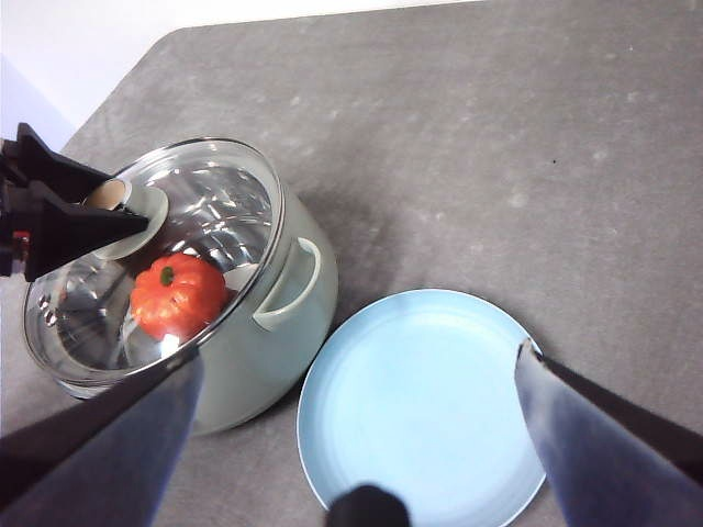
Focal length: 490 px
[request] Would the fingertips go beyond being level with the lid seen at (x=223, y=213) if the gripper moved 10in the way it points?
A: No
B: Yes
[reply] A
[request] vertically in the picture, does the lid go down or up to reach the orange pumpkin?
A: up
B: down
[reply] B
[request] In the photo, is the lid further right or further left than the blue plate seen at (x=423, y=356)?
A: left
B: right
[reply] A
[request] Which sideways move, left or right, gets the gripper away from the orange pumpkin?
A: left
B: right
[reply] B
[request] quick one: in the image, would the blue plate seen at (x=423, y=356) go down or up to get to the lid?
A: up
B: down
[reply] A
